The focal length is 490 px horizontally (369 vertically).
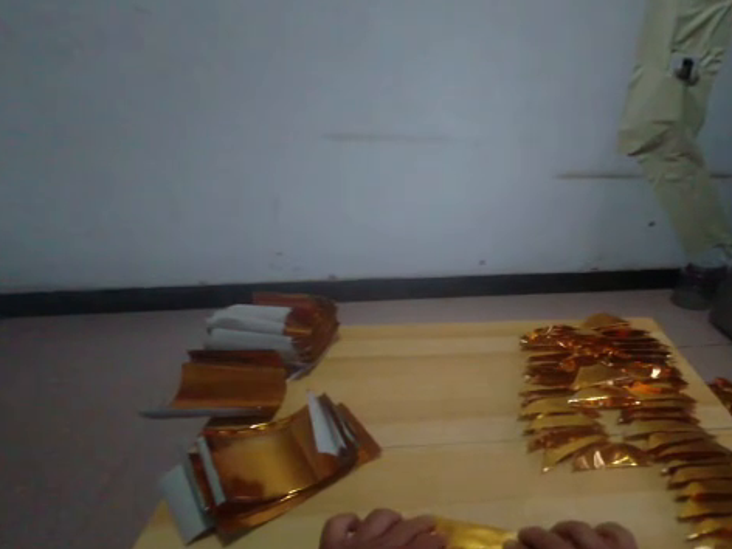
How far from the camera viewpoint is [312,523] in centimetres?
42.6

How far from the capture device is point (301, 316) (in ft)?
2.292

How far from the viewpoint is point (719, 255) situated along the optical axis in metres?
1.603

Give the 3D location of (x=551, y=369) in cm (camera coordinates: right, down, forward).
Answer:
(22.9, 15.7, 57.1)

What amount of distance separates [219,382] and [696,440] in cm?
57.1

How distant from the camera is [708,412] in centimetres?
46.4

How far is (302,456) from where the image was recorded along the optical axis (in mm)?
481

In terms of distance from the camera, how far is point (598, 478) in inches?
16.01

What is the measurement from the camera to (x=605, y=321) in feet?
2.288

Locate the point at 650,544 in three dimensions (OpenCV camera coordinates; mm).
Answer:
(230, 300, 330)

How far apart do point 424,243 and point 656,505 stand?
1436 millimetres

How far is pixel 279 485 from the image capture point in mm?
452

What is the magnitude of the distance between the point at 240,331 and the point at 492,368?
320 mm

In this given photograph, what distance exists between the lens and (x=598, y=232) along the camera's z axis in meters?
1.601

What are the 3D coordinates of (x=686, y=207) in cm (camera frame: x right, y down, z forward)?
(110.3, -33.5, 154.6)

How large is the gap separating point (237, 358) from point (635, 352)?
520 mm

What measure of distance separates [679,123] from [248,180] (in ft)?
4.333
